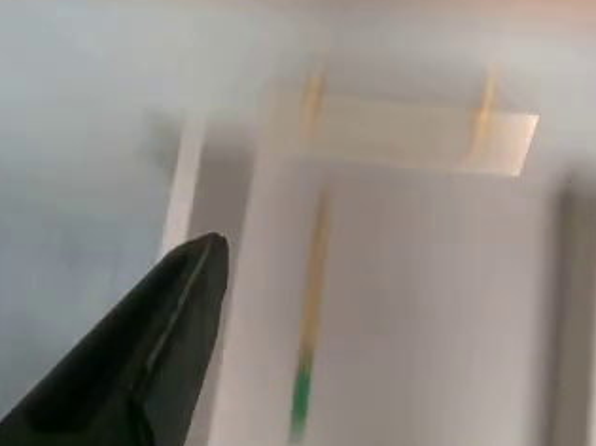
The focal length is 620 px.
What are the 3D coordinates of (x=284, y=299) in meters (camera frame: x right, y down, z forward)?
(-0.011, 0.077, 0.631)

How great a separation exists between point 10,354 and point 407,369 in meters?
0.731

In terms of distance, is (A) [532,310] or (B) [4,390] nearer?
(A) [532,310]

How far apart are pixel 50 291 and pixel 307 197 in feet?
2.009

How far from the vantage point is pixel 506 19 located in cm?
25.8

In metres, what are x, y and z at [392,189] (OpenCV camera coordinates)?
(0.096, -0.033, 0.619)

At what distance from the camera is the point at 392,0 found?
0.840ft

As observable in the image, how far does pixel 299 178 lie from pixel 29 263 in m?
0.642

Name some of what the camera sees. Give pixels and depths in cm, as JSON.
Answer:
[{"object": "open drawer", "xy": [439, 361], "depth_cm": 59.5}]

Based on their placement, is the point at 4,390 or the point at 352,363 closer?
the point at 352,363

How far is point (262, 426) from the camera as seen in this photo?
1.964 feet

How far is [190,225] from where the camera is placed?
1.632 ft

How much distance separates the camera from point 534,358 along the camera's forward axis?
57.1cm

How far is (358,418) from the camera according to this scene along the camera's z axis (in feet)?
1.932

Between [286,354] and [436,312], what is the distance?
0.507 feet

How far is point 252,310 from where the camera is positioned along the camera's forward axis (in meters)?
0.628

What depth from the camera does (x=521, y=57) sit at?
0.944 ft
